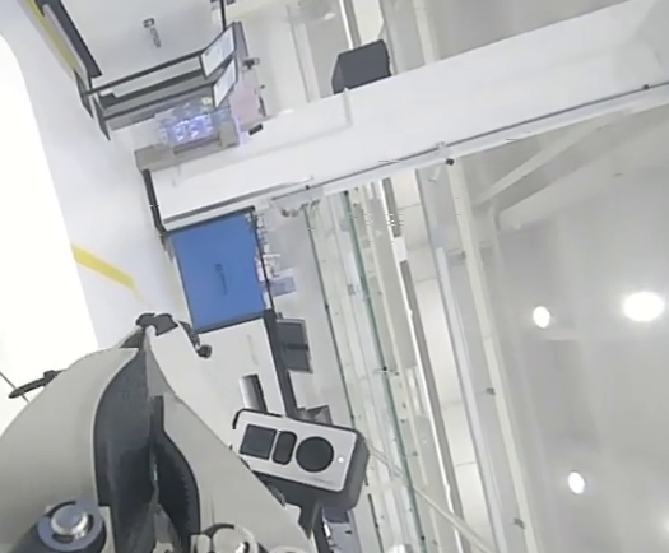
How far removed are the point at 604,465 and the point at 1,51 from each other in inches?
161.03

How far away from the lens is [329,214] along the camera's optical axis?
16.791 ft

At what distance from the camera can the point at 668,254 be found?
340.9 cm

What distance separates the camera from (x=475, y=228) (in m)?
4.749

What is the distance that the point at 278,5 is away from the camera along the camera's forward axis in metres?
4.347

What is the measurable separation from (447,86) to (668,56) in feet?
2.677

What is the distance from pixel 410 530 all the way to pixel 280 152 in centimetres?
335.7

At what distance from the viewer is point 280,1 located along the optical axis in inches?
170.74

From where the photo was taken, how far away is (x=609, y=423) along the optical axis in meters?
3.873

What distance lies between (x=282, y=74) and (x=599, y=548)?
3.775m

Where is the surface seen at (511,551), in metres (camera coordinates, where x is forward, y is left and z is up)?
(4.848, -1.363, -2.104)

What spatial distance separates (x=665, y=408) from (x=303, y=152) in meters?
2.255

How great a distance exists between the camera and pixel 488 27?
413.7cm

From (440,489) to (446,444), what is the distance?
0.405 m

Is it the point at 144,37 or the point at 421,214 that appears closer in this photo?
the point at 144,37

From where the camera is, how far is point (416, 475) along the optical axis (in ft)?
17.032

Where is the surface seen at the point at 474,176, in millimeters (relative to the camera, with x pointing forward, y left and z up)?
(4683, -891, 642)

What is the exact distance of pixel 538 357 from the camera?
436.9 cm

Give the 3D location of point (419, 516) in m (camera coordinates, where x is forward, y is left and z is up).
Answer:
(5.104, -0.730, -1.984)
